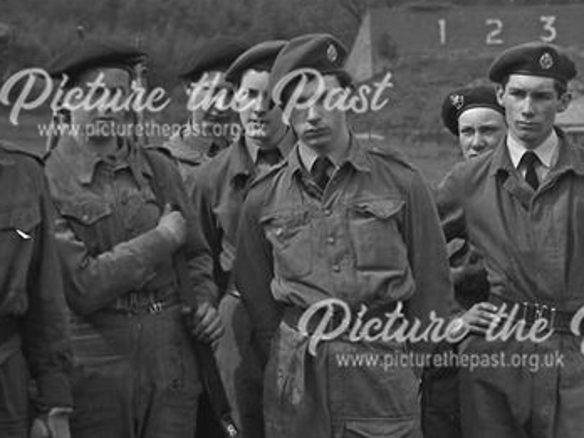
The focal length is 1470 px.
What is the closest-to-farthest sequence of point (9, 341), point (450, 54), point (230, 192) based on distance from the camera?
1. point (9, 341)
2. point (230, 192)
3. point (450, 54)

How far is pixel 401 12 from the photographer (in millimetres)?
12805

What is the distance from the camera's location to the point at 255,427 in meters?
6.03

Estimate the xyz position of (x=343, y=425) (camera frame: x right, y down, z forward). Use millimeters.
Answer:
(196, 770, 5588)

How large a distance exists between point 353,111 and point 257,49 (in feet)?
2.07

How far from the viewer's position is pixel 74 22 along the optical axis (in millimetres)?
15436

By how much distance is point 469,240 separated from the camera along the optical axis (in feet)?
20.2

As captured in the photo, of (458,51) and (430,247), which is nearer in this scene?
(430,247)

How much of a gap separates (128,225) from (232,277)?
46 centimetres

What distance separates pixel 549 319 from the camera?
582 cm

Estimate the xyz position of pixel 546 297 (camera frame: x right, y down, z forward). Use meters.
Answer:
(1.01, 0.32, 5.83)

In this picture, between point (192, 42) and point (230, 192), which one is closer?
point (230, 192)

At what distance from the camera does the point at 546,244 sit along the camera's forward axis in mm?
5851

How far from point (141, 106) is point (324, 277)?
1170 mm

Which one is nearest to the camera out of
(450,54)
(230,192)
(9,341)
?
(9,341)

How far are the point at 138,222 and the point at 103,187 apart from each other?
20 cm

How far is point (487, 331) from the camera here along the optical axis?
19.1ft

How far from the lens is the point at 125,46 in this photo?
6.07m

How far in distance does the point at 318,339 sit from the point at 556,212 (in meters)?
1.11

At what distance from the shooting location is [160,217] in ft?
19.7

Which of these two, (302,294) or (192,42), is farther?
(192,42)

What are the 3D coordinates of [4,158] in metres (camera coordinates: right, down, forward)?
(-1.01, -0.22, 5.40)

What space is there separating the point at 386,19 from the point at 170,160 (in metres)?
6.90
